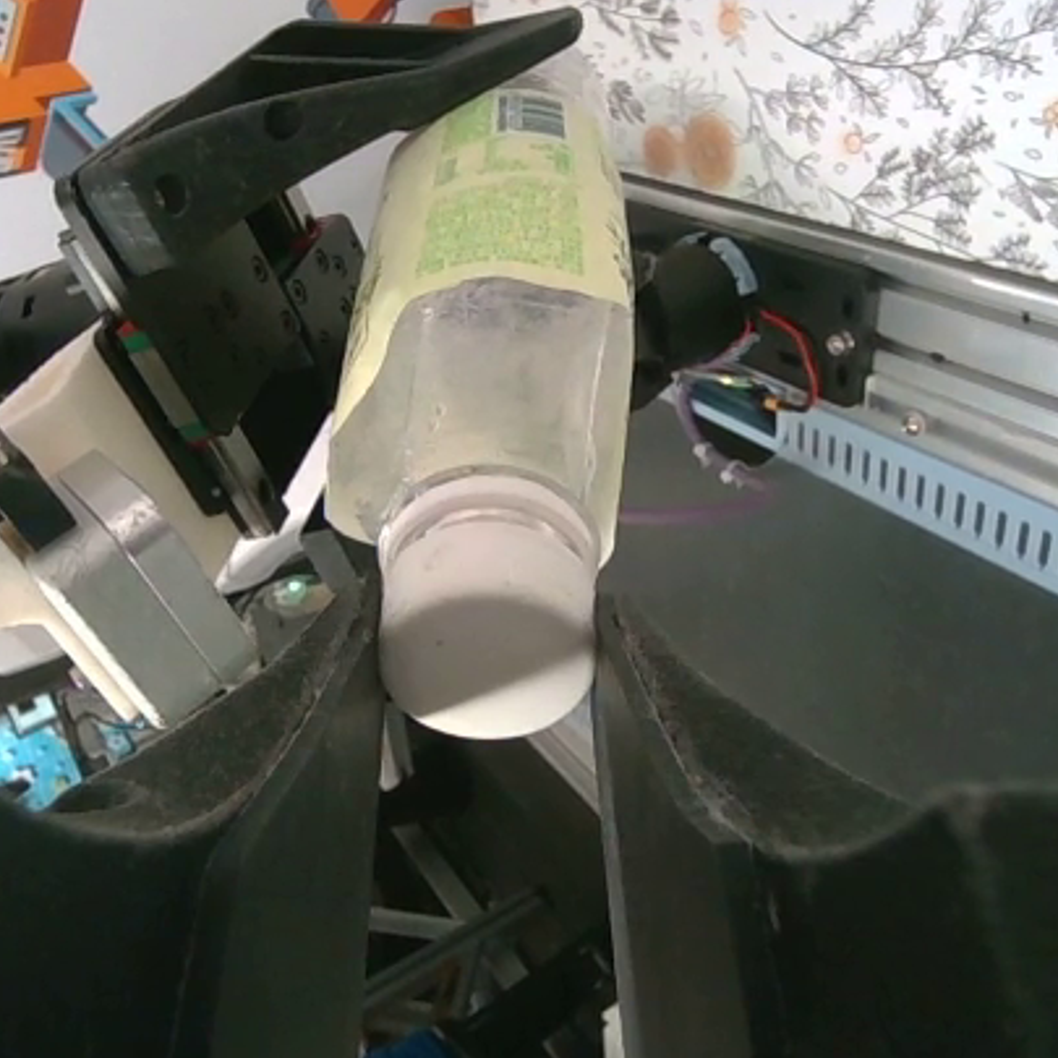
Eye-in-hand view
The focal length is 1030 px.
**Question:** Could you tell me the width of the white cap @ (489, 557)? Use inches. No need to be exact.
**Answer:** 1in.

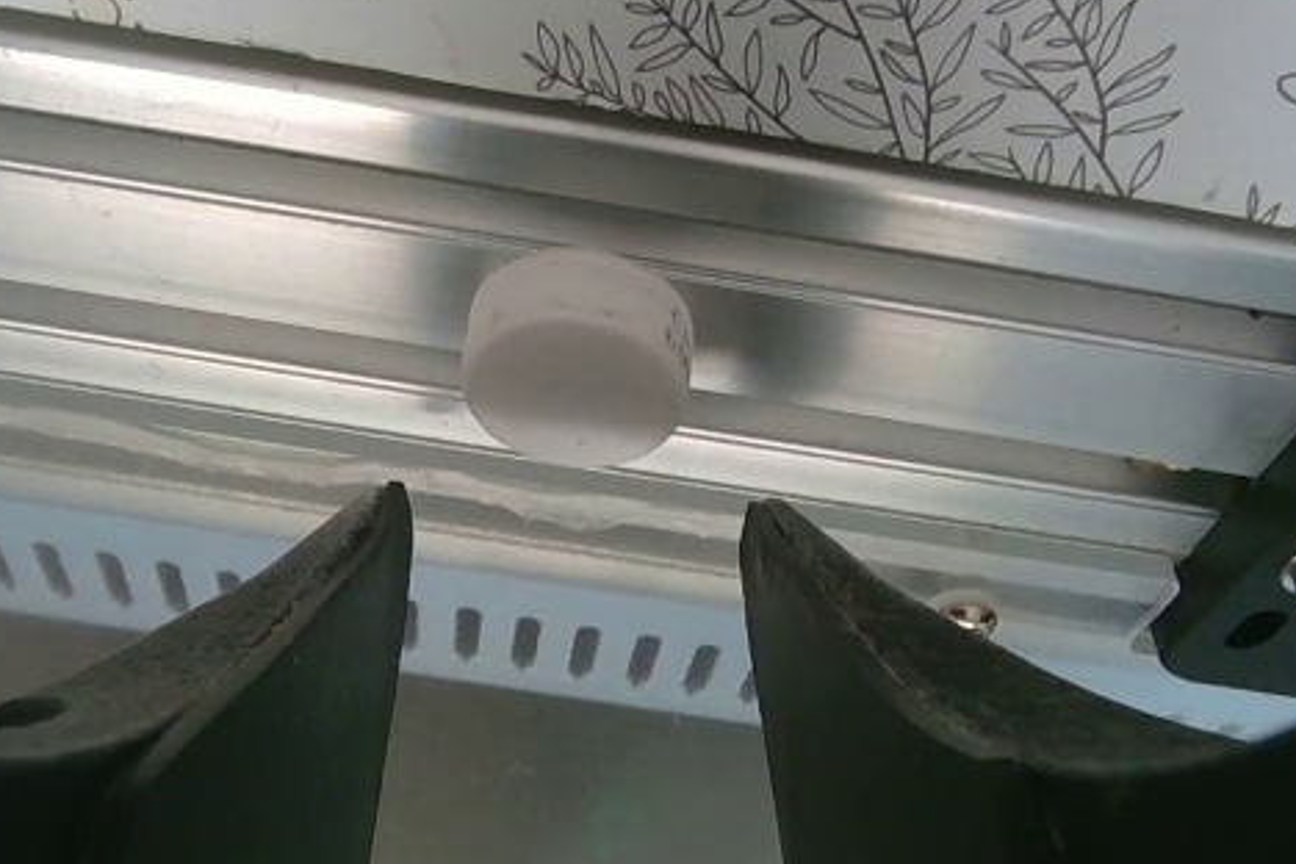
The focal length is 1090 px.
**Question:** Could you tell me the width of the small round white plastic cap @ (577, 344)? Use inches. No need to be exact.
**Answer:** 1in.

